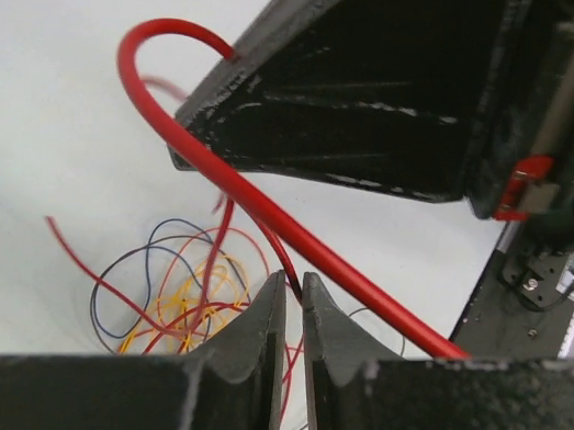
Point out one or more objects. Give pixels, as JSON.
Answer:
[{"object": "red cable", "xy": [272, 216]}]

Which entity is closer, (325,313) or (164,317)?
(325,313)

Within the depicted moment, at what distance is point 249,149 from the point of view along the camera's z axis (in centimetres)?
12.1

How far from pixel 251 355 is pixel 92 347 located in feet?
1.124

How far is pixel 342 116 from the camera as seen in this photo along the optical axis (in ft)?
0.362

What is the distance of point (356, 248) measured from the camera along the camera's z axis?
1.491 ft

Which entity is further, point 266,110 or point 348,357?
point 266,110

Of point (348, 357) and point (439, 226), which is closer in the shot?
point (348, 357)

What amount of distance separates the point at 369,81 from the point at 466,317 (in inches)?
16.46

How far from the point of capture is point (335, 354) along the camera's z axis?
0.079 m

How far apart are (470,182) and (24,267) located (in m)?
0.387

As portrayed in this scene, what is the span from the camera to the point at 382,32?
0.095m

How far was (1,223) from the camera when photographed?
38.2 centimetres

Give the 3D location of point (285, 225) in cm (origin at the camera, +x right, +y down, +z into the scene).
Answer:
(0.0, 0.2, 8.5)

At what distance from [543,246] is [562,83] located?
487 millimetres

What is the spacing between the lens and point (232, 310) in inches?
15.82

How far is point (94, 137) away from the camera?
42.5 centimetres

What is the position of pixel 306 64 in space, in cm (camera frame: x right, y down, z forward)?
(0.5, -3.5, 10.2)
